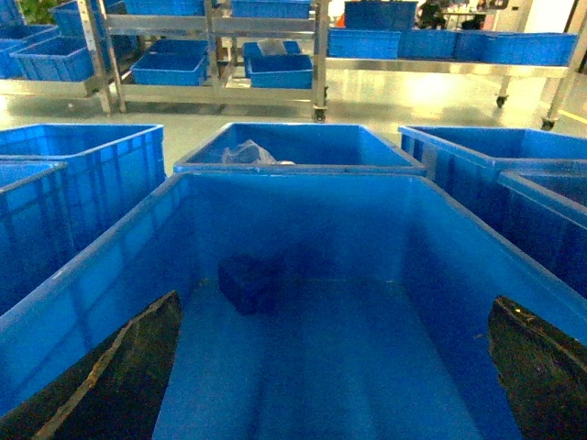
**Question:** How far does the camera sit from the nearly bare bin at [111, 266]? Roughly is fine. Tell me briefly.
**Answer:** Depth: 0.28 m.

**Question:** How far does the camera sit from the spot at [282, 379]? Roughly is fine. Tell me briefly.
**Answer:** Depth: 0.37 m.

**Question:** How far does the camera sit from the spot at [234, 379]? Roughly is fine. Tell me briefly.
**Answer:** Depth: 0.37 m.

